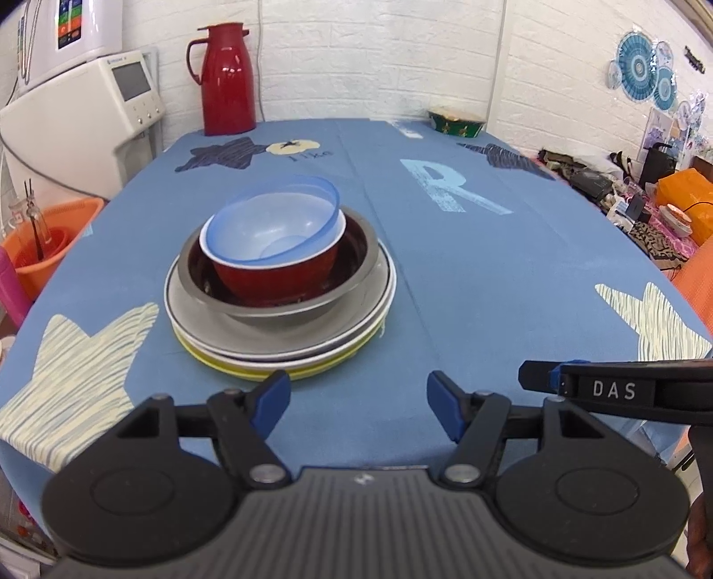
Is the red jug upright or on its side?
upright

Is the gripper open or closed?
open

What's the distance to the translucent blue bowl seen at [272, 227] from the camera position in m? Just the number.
0.261

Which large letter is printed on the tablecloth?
R

